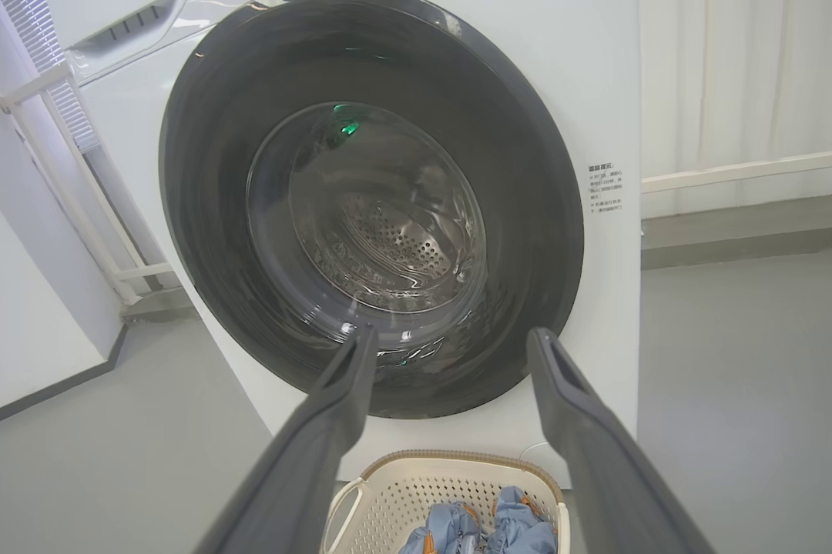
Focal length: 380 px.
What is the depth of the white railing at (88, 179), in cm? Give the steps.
Actual span ≈ 76.1 cm
Endpoints: (31, 81), (144, 275)
Span in pixels = sqrt((144 - 31)^2 + (275 - 81)^2) = 225 px
Distance from the camera = focal length * actual span / span in pixels = 380 * 76.1 / 225 = 128.5 cm
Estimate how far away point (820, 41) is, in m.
0.852
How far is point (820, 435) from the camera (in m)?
0.538
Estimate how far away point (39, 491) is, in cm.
80.9
